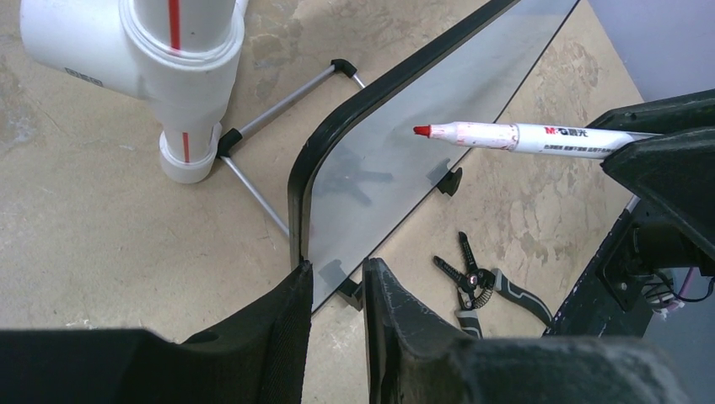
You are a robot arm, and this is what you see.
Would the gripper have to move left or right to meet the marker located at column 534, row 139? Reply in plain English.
The marker located at column 534, row 139 is positioned to the gripper's right.
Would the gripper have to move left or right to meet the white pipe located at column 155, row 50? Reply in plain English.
The white pipe located at column 155, row 50 is positioned to the gripper's left.
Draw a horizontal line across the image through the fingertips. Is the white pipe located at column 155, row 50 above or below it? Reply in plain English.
The white pipe located at column 155, row 50 appears above the fingertips in the image.
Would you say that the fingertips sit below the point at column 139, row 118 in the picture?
Yes.
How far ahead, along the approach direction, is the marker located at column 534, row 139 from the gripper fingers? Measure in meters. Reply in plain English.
The marker located at column 534, row 139 lies ahead of the gripper tips, along the gripper axis, by 0.015 metres.
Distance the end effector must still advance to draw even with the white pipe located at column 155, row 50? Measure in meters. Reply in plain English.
The along-axis distance from the fingertips to the white pipe located at column 155, row 50 works out to 0.018 metres.
